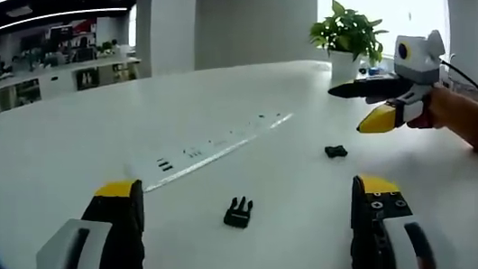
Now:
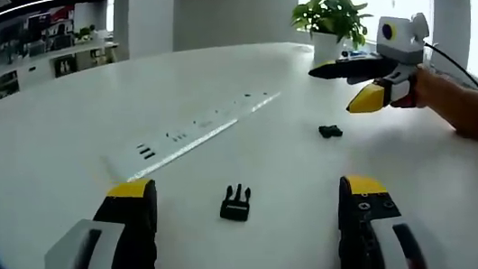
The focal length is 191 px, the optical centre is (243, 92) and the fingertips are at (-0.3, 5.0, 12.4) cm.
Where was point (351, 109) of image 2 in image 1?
[361, 129]
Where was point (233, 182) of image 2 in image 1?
[239, 194]
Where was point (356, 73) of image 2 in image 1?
[374, 93]
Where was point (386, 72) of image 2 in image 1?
[401, 92]
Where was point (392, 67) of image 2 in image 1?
[408, 87]
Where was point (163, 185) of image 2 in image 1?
[177, 194]
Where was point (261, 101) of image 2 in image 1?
[275, 121]
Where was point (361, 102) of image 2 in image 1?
[371, 123]
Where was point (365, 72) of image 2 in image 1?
[382, 92]
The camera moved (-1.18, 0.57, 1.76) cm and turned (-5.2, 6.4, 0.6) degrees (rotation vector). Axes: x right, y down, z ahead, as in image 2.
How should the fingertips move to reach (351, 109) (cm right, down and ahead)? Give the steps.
Same point in image 1: (361, 129)
Lens distortion: too large to triangulate
Estimated depth ~ 17.6 cm
Right of the camera ~ 11.3 cm
Down from the camera ~ 1.8 cm
Offset = (right, down, depth) - fingertips = (11.3, 1.8, 17.6) - (-0.3, 5.0, 12.4) = (11.6, -3.2, 5.2) cm
Between the fingers? no
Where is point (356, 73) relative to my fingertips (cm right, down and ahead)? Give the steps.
Same point in image 1: (374, 93)
Lens distortion: too large to triangulate
Estimated depth ~ 26.5 cm
Right of the camera ~ 18.1 cm
Down from the camera ~ -3.0 cm
Offset = (right, down, depth) - fingertips = (18.1, -3.0, 26.5) - (-0.3, 5.0, 12.4) = (18.4, -8.0, 14.1) cm
Between the fingers? no
